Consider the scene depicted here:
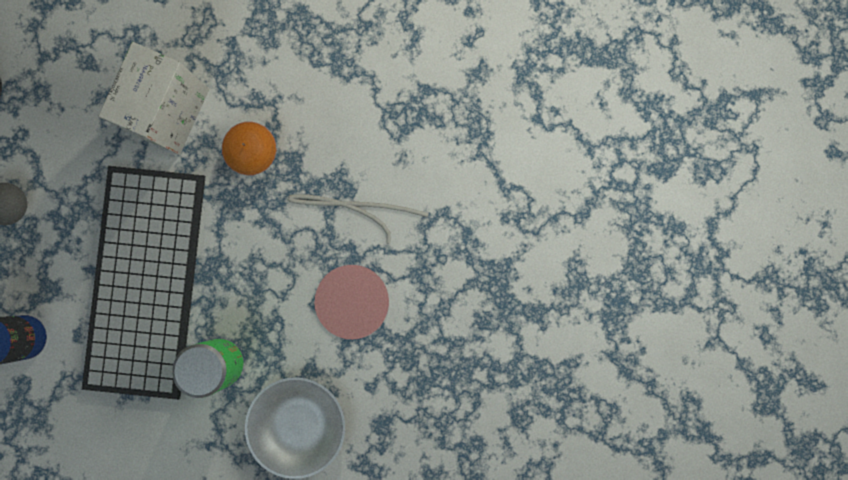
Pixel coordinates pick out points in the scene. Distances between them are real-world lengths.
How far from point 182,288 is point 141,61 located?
0.308 meters

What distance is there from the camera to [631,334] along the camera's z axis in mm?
1313

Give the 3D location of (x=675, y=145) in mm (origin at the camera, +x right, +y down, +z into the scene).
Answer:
(341, -128, 1324)

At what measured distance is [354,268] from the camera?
1.313 metres

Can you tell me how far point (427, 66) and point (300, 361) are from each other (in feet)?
1.425

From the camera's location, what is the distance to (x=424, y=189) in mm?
1322

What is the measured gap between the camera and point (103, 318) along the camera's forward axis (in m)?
1.297

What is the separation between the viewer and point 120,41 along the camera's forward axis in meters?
1.331

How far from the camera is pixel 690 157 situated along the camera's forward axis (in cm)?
132.4

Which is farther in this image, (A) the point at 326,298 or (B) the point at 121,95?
(A) the point at 326,298

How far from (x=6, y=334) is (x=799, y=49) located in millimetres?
1095

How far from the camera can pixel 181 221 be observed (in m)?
1.306

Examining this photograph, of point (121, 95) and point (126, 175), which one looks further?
point (126, 175)

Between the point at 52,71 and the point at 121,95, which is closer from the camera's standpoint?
the point at 121,95

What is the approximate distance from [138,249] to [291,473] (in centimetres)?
35.9

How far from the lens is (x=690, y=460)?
4.281ft

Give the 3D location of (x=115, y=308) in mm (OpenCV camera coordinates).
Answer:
(-410, 91, 1298)
